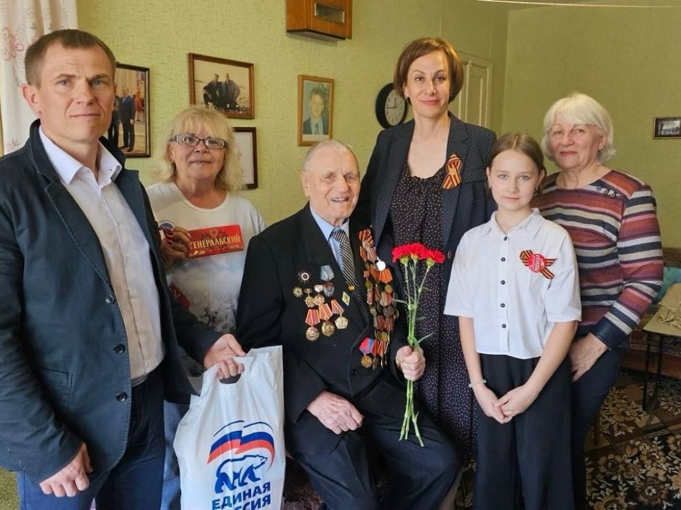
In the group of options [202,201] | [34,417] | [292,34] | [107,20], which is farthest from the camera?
[292,34]

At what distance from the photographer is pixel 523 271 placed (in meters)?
1.71

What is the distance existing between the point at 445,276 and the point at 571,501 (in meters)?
0.80

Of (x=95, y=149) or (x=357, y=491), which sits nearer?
(x=95, y=149)

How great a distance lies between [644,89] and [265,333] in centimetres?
485

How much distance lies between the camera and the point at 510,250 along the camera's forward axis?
1.73 m

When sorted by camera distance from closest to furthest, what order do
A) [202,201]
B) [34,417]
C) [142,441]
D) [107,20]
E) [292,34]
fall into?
[34,417] → [142,441] → [202,201] → [107,20] → [292,34]

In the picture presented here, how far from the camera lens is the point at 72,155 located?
4.16 ft

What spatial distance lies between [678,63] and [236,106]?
13.5 ft

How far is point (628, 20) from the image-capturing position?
517cm

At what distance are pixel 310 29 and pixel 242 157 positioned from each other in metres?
0.87

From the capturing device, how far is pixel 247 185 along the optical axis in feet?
10.4

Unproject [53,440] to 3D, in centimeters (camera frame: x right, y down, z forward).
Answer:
(-59, 38, 115)

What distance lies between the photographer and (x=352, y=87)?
3.88 meters

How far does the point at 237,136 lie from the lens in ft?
9.99

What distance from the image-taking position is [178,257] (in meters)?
1.84

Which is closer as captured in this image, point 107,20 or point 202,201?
point 202,201

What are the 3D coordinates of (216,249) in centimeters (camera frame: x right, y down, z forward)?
(-43, -2, 197)

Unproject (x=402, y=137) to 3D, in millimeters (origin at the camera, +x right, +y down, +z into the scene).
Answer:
(222, -424, 2053)

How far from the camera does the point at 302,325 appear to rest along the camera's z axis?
1.78 meters

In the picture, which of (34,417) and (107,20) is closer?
(34,417)

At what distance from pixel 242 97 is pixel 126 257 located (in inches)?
75.9

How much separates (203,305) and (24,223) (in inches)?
34.4
